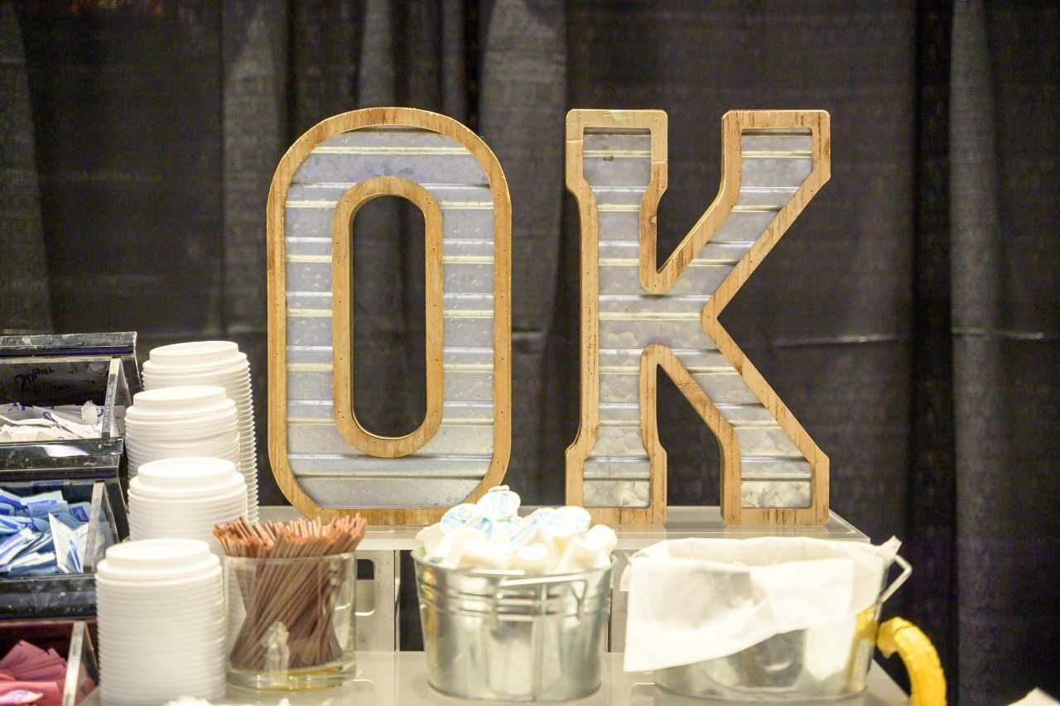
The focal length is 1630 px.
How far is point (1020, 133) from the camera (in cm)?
169.3
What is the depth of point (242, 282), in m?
1.652
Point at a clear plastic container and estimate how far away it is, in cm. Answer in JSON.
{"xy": [291, 621], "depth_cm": 122.0}
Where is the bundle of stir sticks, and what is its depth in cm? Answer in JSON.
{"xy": [291, 591], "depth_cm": 121.6}
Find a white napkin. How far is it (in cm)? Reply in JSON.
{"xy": [742, 593], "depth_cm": 121.6}
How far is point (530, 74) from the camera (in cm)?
163.6
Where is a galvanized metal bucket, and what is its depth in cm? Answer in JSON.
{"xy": [791, 660], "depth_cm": 121.7}
